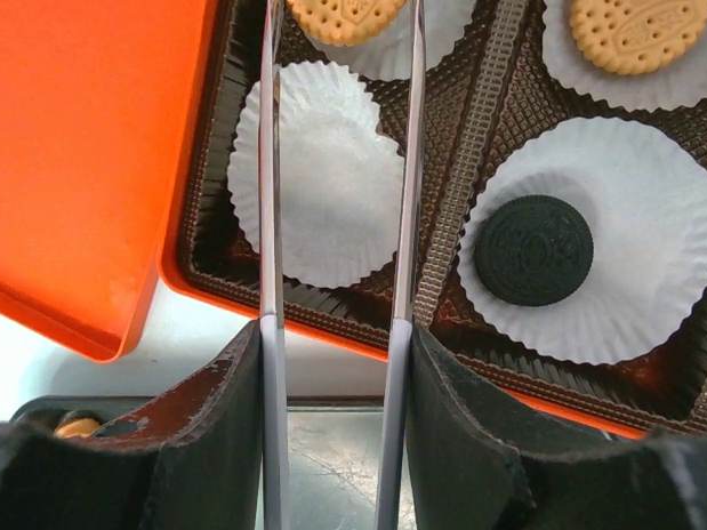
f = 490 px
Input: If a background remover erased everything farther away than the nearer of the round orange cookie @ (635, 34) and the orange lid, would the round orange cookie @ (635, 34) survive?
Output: yes
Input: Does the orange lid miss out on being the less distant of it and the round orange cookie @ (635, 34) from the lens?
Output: yes
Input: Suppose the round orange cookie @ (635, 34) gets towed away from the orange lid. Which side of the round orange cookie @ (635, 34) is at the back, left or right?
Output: left
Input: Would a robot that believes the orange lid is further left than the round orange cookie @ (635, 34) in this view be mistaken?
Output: no
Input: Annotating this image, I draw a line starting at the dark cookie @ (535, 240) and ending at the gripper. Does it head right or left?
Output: left
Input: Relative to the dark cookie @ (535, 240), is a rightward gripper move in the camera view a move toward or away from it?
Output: toward
